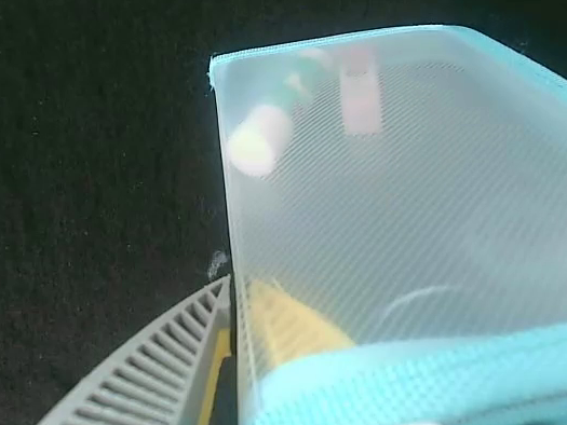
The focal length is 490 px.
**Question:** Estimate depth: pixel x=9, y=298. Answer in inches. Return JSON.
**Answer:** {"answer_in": 11.3}

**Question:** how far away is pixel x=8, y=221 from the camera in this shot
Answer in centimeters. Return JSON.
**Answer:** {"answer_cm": 28.2}

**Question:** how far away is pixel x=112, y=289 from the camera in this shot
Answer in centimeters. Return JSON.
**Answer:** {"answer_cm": 28.3}

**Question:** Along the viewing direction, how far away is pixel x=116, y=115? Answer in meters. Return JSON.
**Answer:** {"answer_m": 0.274}

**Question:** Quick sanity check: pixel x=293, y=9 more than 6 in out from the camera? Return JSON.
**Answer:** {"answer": true}

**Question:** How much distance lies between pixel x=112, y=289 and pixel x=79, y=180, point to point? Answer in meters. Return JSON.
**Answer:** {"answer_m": 0.065}

